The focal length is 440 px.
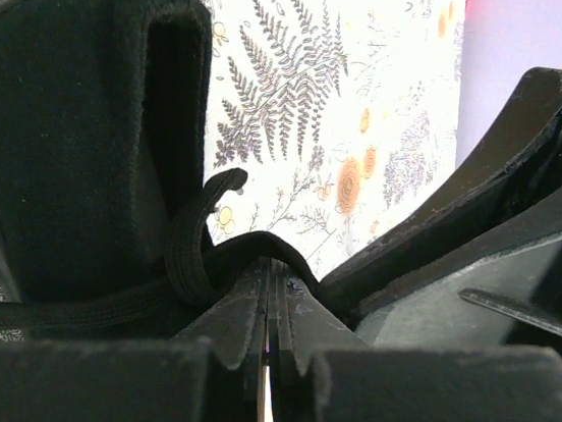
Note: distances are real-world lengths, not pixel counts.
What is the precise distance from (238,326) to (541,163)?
112 millimetres

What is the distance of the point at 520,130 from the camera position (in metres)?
0.142

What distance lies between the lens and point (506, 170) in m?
0.135

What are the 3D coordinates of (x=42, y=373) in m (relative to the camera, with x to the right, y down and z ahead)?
(-0.018, 0.012, 0.032)

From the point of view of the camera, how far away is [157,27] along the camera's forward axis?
9.3 cm

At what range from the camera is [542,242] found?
0.112 m

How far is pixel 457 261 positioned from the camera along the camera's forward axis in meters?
0.113

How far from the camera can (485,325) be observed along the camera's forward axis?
124 mm

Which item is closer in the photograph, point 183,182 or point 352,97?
point 183,182

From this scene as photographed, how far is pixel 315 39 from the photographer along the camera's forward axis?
0.279m

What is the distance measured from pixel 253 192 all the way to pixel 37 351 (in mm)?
215

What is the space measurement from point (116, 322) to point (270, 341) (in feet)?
0.151

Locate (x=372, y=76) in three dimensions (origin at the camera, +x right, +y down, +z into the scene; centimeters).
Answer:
(7.5, -11.0, 36.2)

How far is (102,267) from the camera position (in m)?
0.106

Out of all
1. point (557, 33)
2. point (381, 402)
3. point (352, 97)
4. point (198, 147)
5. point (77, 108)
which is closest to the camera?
point (381, 402)

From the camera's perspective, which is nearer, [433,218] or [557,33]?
[433,218]

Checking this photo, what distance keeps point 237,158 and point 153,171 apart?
11.6cm

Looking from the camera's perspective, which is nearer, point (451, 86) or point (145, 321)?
point (145, 321)

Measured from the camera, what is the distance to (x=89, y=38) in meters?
0.091

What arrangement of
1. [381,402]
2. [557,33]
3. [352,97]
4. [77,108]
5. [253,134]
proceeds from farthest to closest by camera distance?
1. [557,33]
2. [352,97]
3. [253,134]
4. [77,108]
5. [381,402]

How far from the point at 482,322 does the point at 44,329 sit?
0.387ft

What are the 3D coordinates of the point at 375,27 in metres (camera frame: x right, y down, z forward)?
(0.076, -0.149, 0.355)

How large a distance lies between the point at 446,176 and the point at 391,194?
0.754 ft
